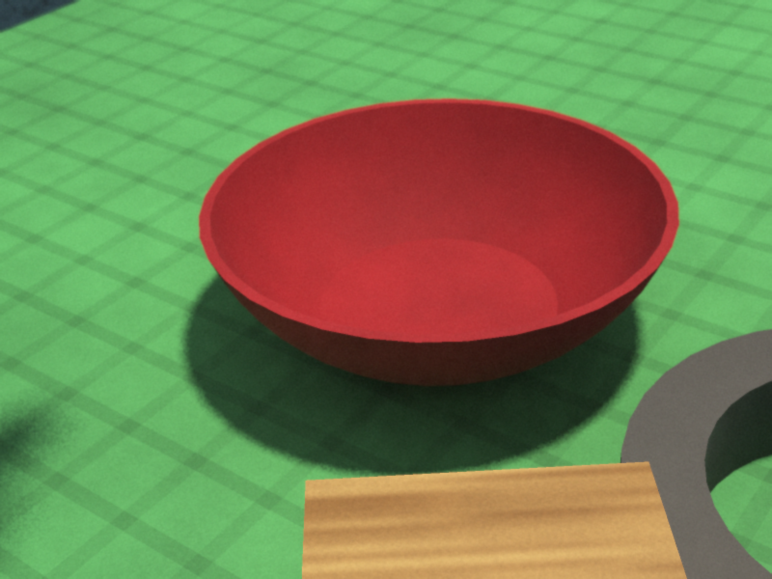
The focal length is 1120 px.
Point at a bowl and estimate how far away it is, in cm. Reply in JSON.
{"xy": [439, 236], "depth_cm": 34.5}
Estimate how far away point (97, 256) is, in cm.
35.3
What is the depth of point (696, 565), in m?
0.208
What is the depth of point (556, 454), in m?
0.270
